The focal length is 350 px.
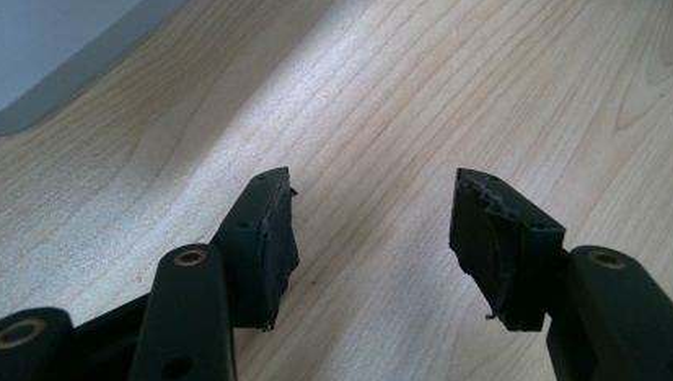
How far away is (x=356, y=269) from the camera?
0.12 meters

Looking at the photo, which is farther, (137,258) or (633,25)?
(633,25)

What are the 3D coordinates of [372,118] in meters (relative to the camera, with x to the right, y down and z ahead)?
(0.013, -0.026, 0.128)

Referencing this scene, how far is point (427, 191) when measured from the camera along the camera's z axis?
0.13 metres

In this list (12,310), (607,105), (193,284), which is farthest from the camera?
(607,105)

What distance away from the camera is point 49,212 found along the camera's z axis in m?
0.10

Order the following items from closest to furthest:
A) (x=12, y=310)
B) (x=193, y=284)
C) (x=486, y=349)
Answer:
(x=193, y=284) < (x=12, y=310) < (x=486, y=349)

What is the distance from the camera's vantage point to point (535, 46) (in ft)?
0.49

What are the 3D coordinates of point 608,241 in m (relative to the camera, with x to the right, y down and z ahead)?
(0.111, 0.021, 0.142)

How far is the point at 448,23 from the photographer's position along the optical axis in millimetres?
141

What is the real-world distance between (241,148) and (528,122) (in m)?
0.11

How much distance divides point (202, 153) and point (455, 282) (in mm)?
97

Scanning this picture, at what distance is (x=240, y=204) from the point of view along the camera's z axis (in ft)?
0.27

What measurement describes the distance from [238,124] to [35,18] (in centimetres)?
6.4

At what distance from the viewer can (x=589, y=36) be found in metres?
0.15

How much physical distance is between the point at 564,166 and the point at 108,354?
16.0 centimetres

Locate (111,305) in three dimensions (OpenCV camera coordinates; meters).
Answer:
(-0.066, 0.034, 0.103)

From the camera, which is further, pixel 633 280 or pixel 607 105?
pixel 607 105

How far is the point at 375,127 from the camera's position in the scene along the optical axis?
12.8 cm

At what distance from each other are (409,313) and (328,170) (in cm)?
5.7

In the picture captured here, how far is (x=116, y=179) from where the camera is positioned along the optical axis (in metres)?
0.11

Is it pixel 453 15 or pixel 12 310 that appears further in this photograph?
pixel 453 15

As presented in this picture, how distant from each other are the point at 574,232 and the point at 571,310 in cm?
9.0
